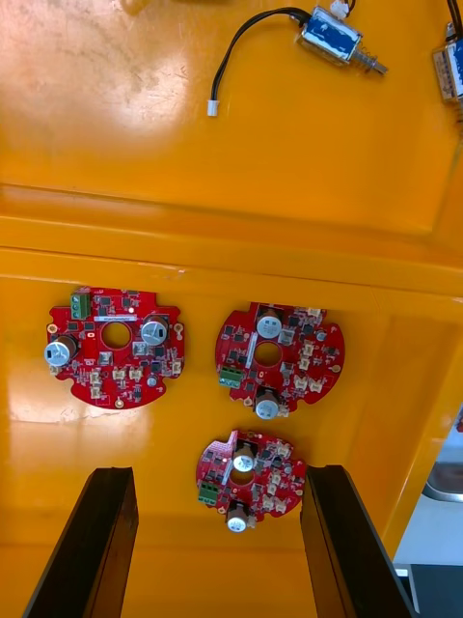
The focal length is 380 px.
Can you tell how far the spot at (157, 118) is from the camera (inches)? ~8.6 in
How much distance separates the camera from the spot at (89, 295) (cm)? ~24.8 cm
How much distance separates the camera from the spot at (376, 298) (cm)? ~19.7 cm
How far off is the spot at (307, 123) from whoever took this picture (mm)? ~225 mm
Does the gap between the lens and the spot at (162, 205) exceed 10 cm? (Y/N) Y
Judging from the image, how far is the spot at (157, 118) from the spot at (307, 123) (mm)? ~88 mm
